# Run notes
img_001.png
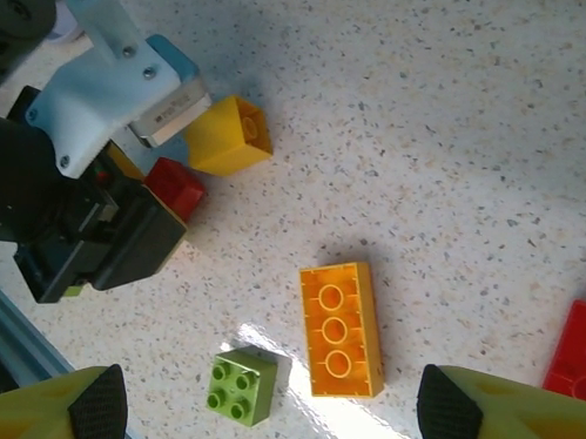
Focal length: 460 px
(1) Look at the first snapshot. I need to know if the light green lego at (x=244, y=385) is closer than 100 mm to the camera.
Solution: no
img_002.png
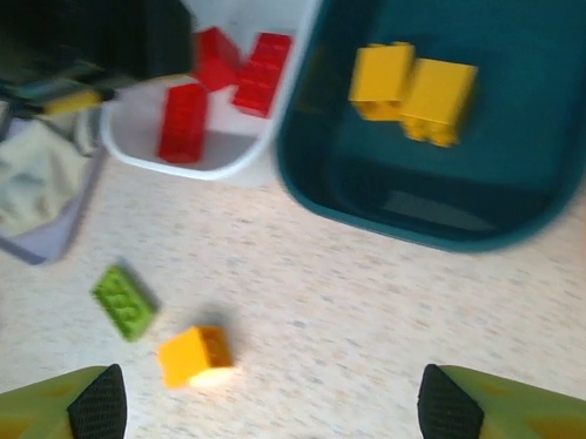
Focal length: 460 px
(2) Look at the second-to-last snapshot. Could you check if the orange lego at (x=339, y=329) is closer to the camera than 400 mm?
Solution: yes
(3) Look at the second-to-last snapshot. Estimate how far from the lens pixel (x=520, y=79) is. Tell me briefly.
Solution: 220 mm from the camera.
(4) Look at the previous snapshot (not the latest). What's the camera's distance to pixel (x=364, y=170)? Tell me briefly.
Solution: It's 251 mm away.
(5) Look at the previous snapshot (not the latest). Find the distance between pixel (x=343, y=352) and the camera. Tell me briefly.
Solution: Estimated at 224 mm.
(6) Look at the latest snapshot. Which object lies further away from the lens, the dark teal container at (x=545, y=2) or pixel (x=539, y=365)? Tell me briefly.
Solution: The dark teal container at (x=545, y=2) is further away.
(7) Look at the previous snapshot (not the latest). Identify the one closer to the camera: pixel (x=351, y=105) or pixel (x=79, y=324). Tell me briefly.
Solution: Pixel (x=351, y=105).
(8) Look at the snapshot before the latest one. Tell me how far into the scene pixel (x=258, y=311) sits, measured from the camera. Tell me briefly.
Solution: It's roughly 272 mm from the lens.
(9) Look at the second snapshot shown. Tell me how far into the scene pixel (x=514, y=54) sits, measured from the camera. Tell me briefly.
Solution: Its depth is about 299 mm.
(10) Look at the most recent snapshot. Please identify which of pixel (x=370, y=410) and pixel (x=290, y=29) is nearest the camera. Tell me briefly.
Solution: Going with pixel (x=370, y=410).
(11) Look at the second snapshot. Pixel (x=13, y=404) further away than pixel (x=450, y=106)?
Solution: no
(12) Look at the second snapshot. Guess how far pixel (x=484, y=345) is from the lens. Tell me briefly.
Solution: The camera is 270 mm from pixel (x=484, y=345).
